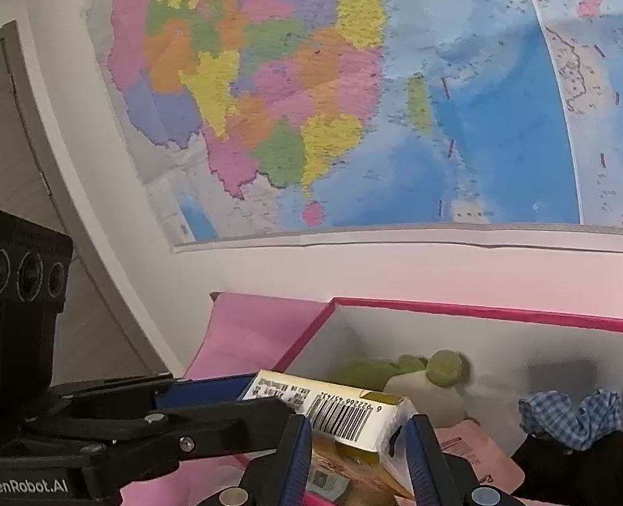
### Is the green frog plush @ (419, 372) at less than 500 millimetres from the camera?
Yes.

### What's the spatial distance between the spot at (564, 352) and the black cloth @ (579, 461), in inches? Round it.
3

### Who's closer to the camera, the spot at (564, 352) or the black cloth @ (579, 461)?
black cloth @ (579, 461)

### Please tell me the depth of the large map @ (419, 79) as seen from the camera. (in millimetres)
251

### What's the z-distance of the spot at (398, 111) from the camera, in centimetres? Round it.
28

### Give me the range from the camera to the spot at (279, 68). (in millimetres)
339

